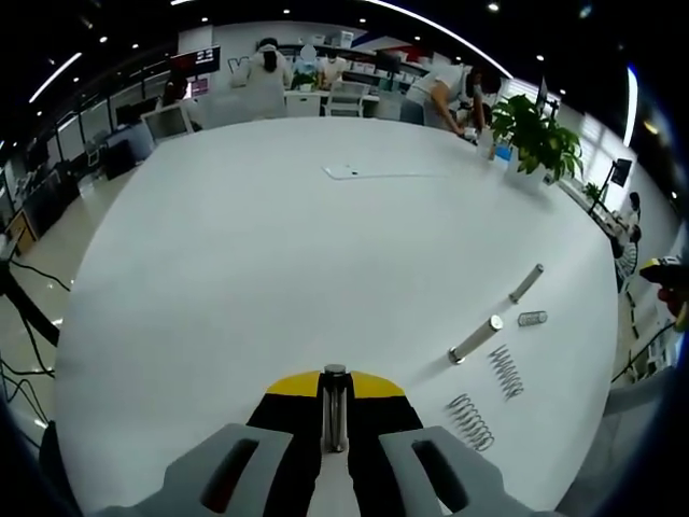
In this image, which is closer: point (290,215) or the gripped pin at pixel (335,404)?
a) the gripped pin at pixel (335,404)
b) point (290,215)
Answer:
a
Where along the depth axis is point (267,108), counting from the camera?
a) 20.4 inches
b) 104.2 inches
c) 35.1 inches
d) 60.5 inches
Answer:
c
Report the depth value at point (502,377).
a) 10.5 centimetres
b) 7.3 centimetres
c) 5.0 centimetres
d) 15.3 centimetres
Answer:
d
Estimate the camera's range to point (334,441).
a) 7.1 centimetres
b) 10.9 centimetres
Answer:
b
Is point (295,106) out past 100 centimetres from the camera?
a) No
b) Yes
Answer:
b
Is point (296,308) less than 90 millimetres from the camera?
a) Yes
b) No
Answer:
b
